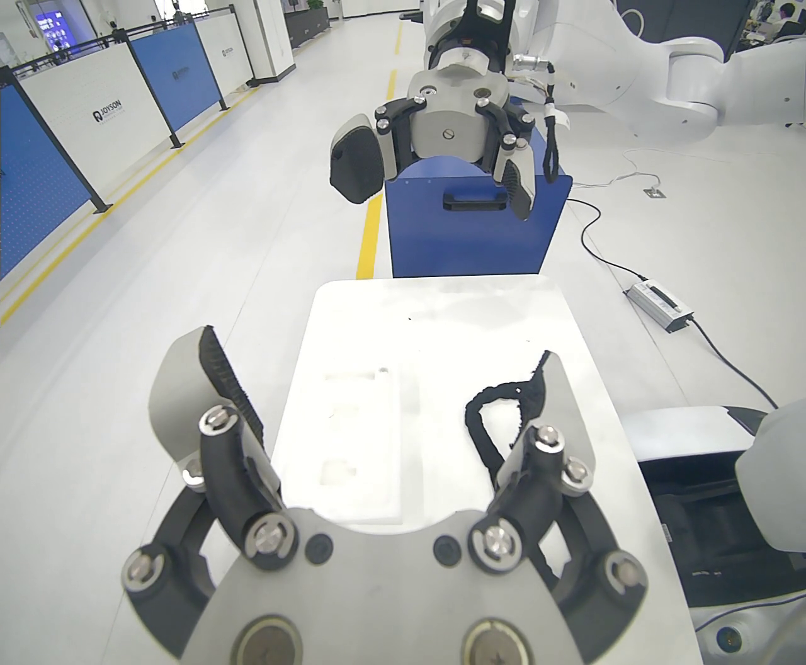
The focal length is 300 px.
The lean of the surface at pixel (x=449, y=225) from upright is 0°.
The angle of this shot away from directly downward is 41°.
